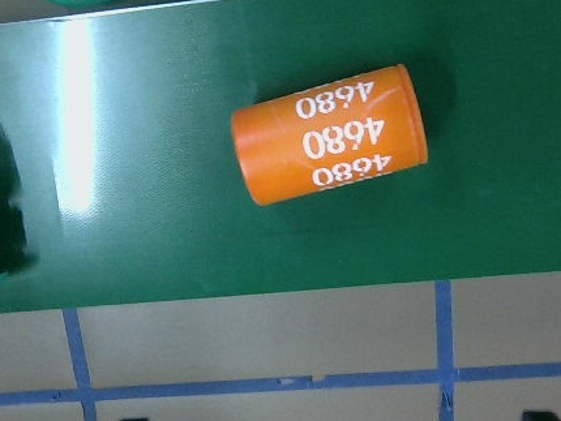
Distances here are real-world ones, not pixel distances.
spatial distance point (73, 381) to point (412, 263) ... 258 millimetres.
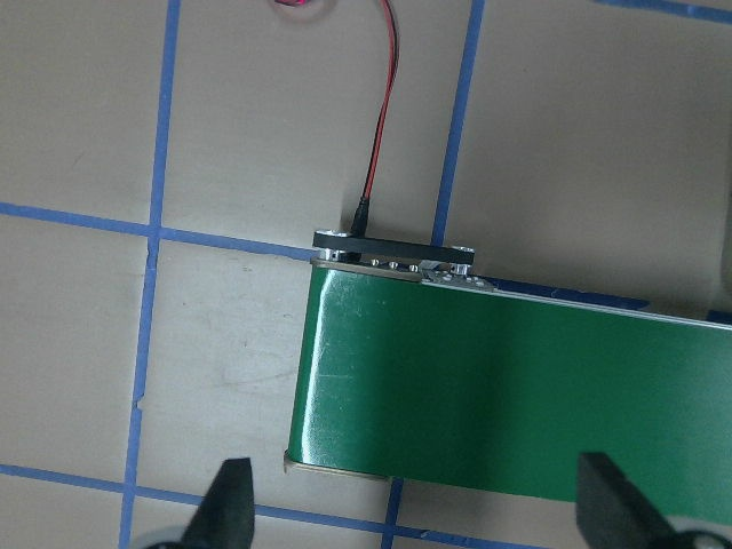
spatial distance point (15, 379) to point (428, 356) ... 370 millimetres.
